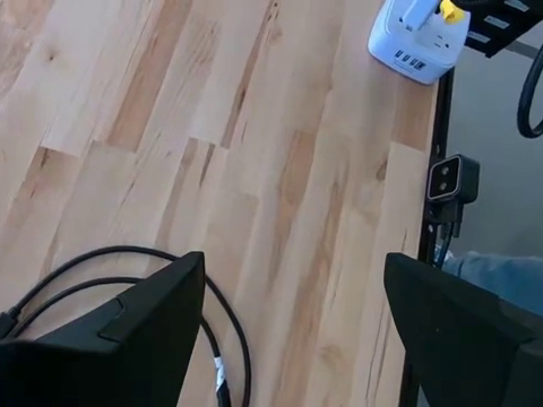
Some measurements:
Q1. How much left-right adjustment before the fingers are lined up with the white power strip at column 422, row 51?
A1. From here, 17.2 centimeters right.

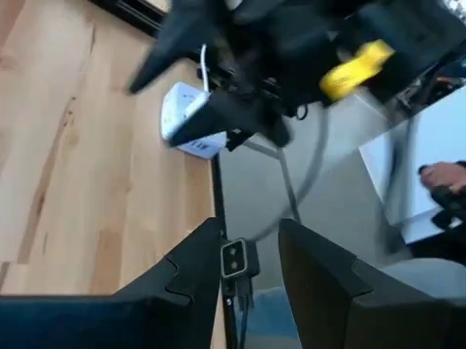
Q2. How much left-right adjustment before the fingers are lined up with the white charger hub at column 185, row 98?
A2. From here, 6.9 centimeters left.

